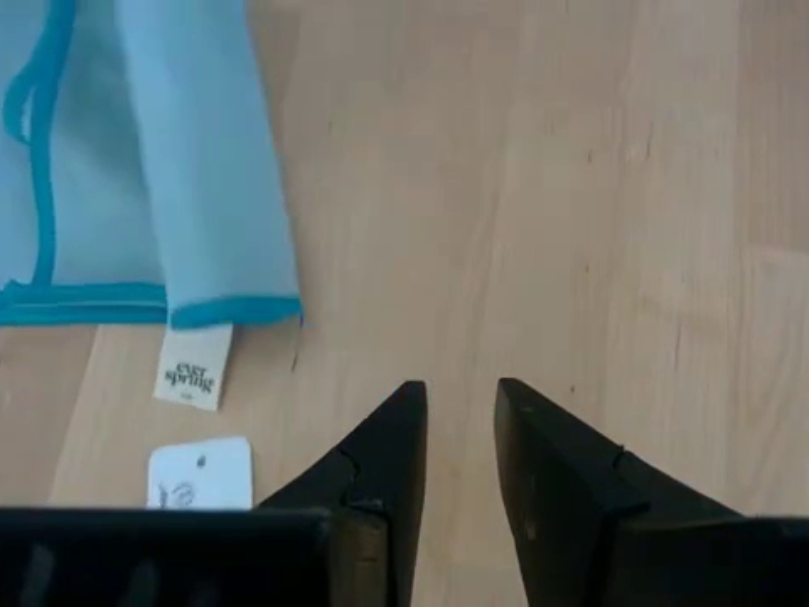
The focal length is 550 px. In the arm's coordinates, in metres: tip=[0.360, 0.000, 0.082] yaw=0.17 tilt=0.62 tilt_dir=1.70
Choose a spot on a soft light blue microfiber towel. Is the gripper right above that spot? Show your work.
Soft light blue microfiber towel: pixel (76, 199)
Where the gripper would land: (435, 429)
Gap right in the picture: about -0.139 m
Gap up in the picture: about 0.086 m
Picture right, in the arm's axes = (cos(yaw), sin(yaw)) = (cos(0.17), sin(0.17)) = (0.986, 0.169)
Picture up, in the arm's axes = (-sin(yaw), cos(yaw)) = (-0.169, 0.986)
Move = gap right * picture right + gap up * picture up = -0.139 * (0.986, 0.169) + 0.086 * (-0.169, 0.986) = (-0.152, 0.061) m
Target = tip + move = (0.360, 0.000) + (-0.152, 0.061) = (0.208, 0.061) m
Distance to move = sqrt((-0.152)^2 + 0.061^2) = 0.164 m
Lined up (within 0.02 m)? 0.164 >= 0.02, so no
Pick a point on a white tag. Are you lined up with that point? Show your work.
White tag: pixel (199, 471)
Where the gripper would land: (435, 429)
Gap right in the picture: about -0.082 m
Gap up in the picture: about -0.015 m
Picture right, in the arm's axes = (cos(yaw), sin(yaw)) = (cos(0.17), sin(0.17)) = (0.986, 0.169)
Picture up, in the arm's axes = (-sin(yaw), cos(yaw)) = (-0.169, 0.986)
Move = gap right * picture right + gap up * picture up = -0.082 * (0.986, 0.169) + (-0.015) * (-0.169, 0.986) = (-0.078, -0.029) m
Target = tip + move = (0.360, 0.000) + (-0.078, -0.029) = (0.282, -0.029) m
Distance to move = sqrt((-0.078)^2 + (-0.029)^2) = 0.083 m
Lined up (within 0.02 m)? 0.083 >= 0.02, so no
